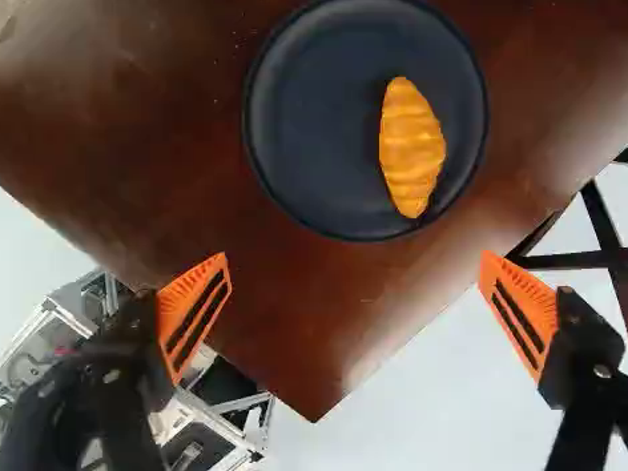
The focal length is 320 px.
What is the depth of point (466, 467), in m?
1.421
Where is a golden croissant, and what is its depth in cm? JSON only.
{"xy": [413, 149], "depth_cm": 31.0}
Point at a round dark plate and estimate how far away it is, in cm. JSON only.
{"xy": [308, 153], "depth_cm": 34.8}
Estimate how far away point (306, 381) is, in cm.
41.5
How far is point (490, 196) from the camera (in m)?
0.373
